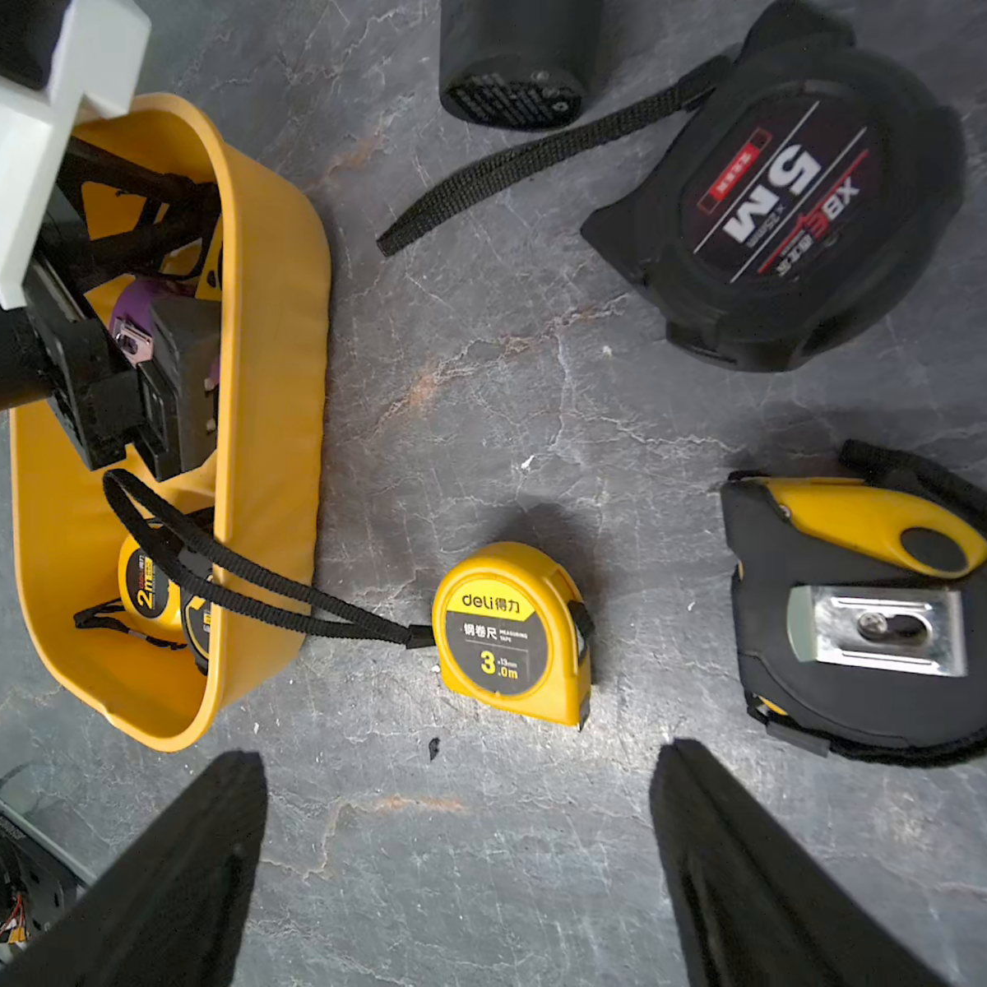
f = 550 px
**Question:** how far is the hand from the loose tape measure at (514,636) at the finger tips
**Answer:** 10 centimeters

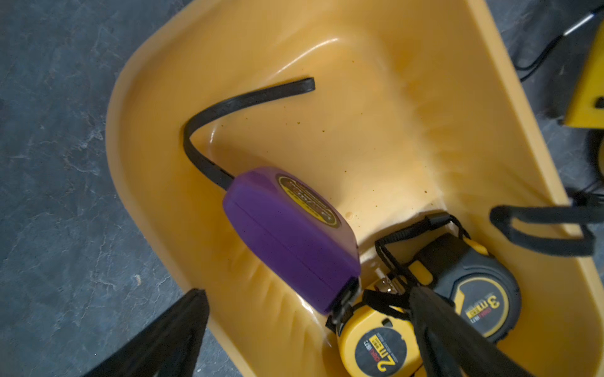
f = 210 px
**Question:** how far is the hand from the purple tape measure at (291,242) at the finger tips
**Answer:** 3 centimeters

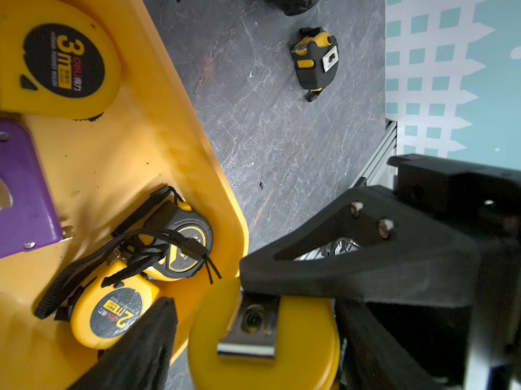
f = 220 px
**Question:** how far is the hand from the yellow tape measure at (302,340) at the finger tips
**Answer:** 3 centimeters

